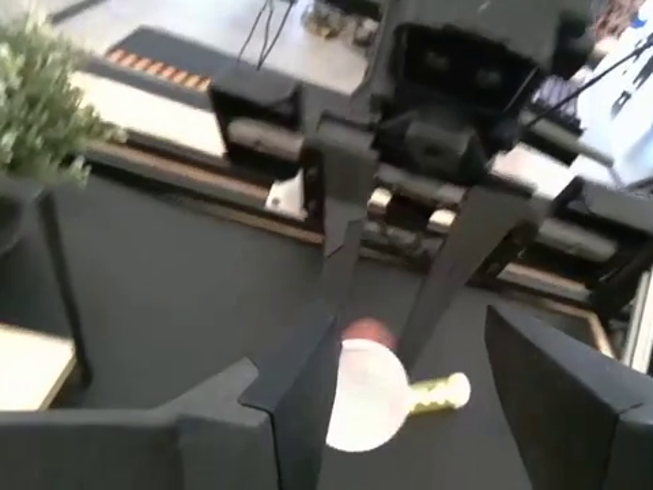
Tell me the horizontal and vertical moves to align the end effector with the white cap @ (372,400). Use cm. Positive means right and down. [-1.0, +1.0]
